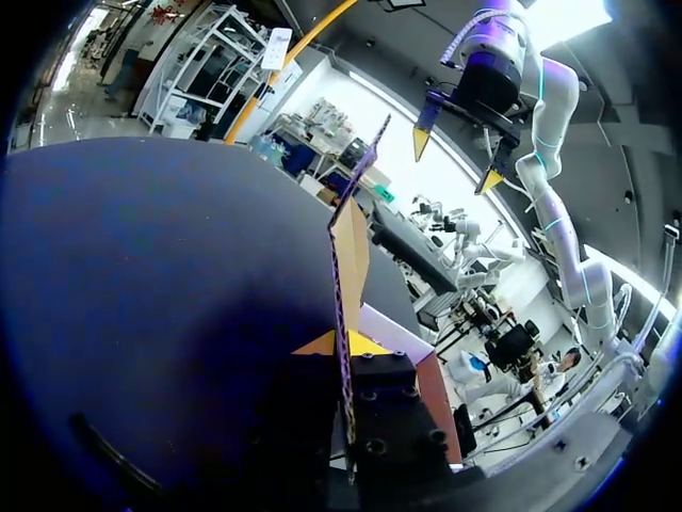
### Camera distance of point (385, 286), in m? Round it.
Its depth is about 0.49 m.

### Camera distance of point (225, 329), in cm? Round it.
Depth: 16 cm.

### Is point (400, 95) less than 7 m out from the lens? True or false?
True

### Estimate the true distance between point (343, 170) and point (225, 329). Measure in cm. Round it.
About 426 cm apart.

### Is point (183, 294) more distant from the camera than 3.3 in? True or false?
True

